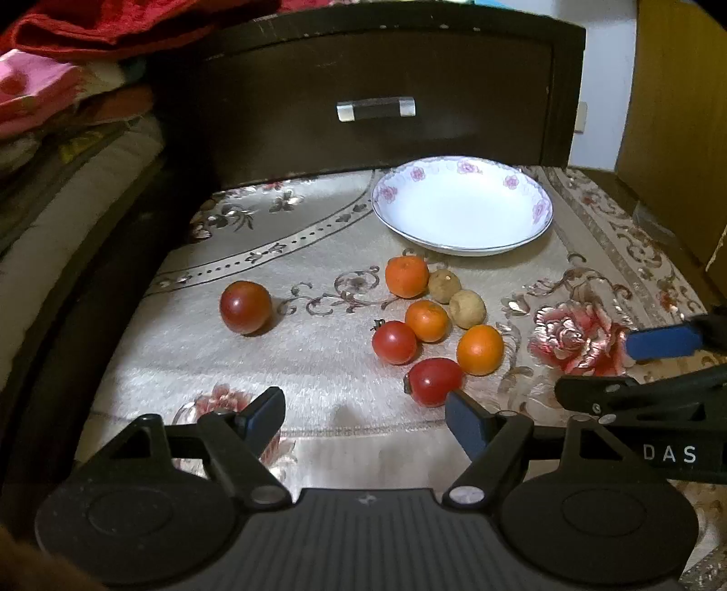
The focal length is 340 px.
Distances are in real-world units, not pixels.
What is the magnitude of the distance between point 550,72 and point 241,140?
1.322 ft

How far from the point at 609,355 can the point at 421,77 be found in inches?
13.57

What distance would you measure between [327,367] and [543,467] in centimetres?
15.6

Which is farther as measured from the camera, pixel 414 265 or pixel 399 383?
pixel 414 265

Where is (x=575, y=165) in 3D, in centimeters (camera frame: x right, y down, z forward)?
(59.0, -42.0, 74.9)

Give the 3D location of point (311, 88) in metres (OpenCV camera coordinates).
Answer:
(-0.063, -0.262, 0.325)

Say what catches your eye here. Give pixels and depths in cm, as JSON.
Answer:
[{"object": "cloth", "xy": [318, 364], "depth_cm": 23.5}, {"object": "bowl", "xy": [461, 214], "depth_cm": 32.8}]

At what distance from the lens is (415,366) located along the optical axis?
7.93 inches

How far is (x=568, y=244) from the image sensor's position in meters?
0.29

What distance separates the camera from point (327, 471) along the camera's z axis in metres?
0.18

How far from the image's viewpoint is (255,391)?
0.22 metres

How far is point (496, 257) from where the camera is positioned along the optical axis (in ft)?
0.95

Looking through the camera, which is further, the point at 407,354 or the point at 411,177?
the point at 411,177

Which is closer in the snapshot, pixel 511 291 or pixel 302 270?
pixel 511 291

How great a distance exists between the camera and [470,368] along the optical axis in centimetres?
20.8

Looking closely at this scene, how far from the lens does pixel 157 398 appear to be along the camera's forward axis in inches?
8.57

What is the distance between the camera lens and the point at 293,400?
21.6 centimetres

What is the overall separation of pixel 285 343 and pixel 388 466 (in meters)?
0.12
